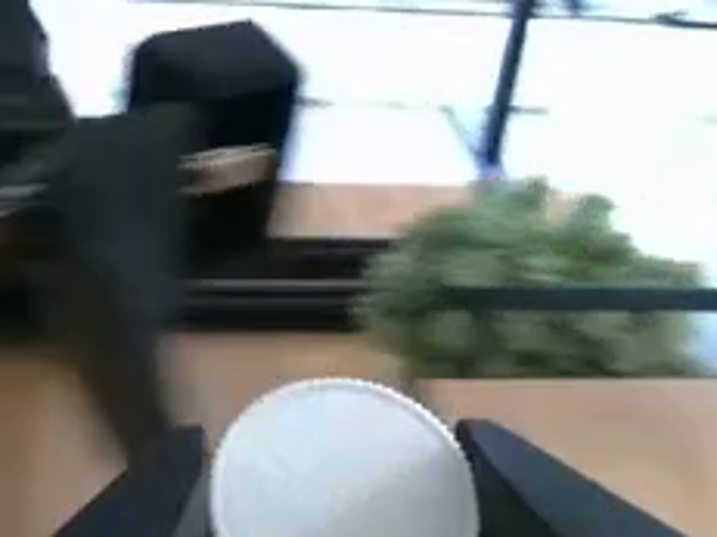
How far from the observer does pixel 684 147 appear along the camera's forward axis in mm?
2950

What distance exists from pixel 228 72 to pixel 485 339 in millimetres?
248

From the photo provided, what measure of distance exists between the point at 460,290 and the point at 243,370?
159 millimetres

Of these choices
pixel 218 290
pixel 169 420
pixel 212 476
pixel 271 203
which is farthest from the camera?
pixel 218 290

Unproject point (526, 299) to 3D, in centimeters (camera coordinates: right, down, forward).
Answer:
(6.7, 1.3, 42.4)

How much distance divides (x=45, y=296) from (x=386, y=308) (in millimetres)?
304

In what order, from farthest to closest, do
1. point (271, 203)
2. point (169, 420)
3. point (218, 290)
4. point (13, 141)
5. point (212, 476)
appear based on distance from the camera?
point (218, 290), point (271, 203), point (13, 141), point (169, 420), point (212, 476)

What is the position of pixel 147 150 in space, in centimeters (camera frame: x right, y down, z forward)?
(-4.0, -2.2, 18.6)

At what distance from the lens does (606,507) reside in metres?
0.086

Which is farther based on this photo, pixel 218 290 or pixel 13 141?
pixel 218 290

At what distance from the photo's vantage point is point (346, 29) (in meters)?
3.334

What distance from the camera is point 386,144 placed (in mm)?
2681

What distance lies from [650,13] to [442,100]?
4.256ft

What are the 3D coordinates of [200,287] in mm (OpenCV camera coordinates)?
(-93, 11, 576)

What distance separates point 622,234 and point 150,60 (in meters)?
0.300

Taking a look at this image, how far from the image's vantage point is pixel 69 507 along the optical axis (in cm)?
43.9

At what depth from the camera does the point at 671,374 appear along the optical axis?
42.5 centimetres

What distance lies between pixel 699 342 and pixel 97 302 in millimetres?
336

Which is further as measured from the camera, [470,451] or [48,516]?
[48,516]

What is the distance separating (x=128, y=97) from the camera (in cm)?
20.2

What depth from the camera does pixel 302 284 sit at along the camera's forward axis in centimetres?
59.5

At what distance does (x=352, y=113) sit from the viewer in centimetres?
283.3
